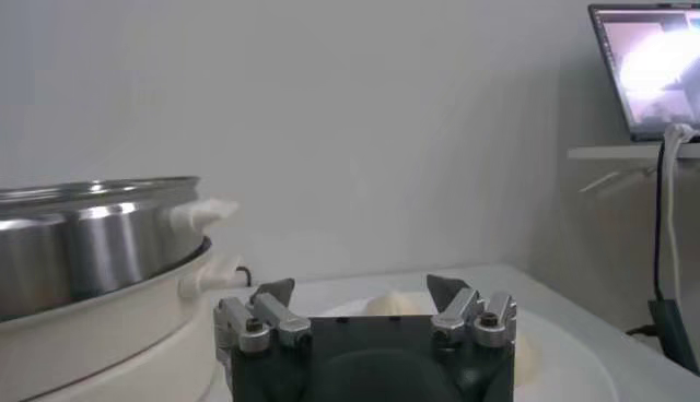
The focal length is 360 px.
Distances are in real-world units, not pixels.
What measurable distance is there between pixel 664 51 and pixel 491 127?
30.5cm

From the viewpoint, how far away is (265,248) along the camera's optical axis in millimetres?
664

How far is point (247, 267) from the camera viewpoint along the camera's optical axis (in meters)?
0.66

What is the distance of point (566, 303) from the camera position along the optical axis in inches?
20.66

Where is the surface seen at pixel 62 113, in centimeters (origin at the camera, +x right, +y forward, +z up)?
(-48.0, 59.2, 15.2)

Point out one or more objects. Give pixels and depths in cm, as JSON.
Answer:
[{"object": "laptop screen", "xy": [644, 69], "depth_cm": 60.5}]

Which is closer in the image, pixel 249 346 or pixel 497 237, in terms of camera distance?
pixel 249 346

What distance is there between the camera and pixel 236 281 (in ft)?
2.17

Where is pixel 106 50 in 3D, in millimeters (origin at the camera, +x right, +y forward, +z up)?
(-399, 580, 249)

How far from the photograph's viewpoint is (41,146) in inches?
23.62

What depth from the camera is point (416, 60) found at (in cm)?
65.4

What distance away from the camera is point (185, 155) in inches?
24.69

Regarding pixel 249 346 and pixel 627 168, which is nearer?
pixel 249 346

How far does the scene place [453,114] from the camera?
0.68 meters

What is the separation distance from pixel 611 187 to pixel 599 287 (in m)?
0.29

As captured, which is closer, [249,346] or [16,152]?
[249,346]

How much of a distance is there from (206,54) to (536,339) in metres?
0.64

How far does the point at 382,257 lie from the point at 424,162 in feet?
0.65
